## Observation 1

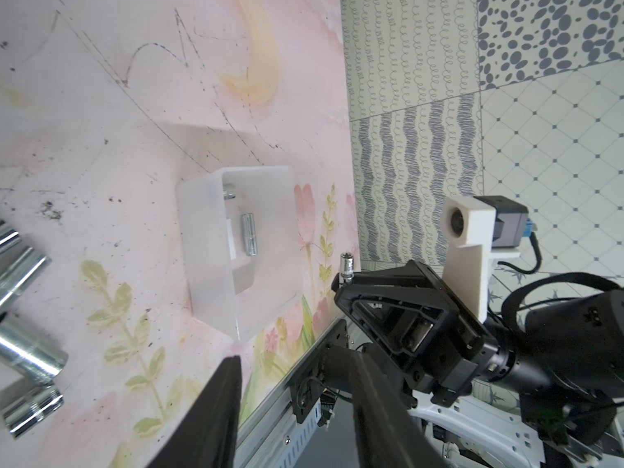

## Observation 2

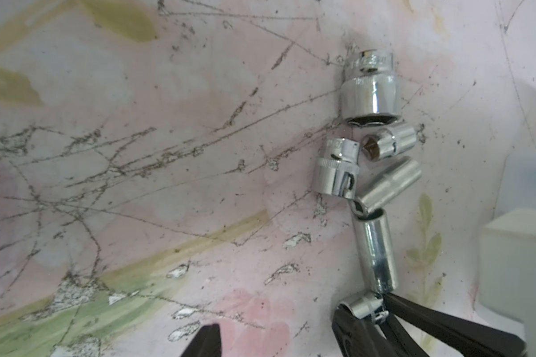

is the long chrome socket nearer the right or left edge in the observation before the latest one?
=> Left
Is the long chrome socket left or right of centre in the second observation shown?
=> Right
